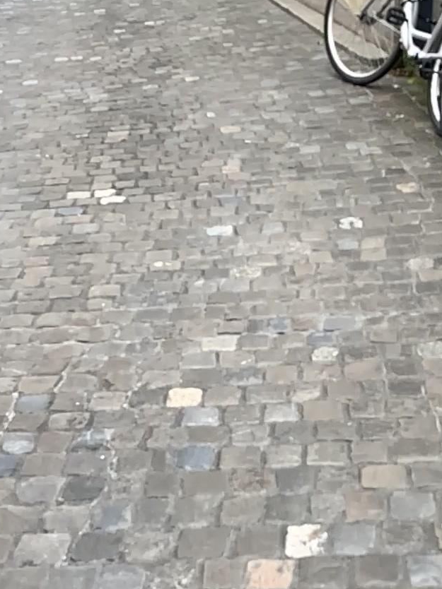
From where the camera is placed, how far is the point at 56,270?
3775 mm

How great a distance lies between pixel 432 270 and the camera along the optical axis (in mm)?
3523

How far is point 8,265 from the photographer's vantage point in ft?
12.7

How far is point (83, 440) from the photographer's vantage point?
273cm

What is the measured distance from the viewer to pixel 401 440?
262 cm

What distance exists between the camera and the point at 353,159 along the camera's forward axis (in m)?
4.64

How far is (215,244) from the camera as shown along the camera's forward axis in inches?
153

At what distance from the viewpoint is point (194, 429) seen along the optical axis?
2.73 meters
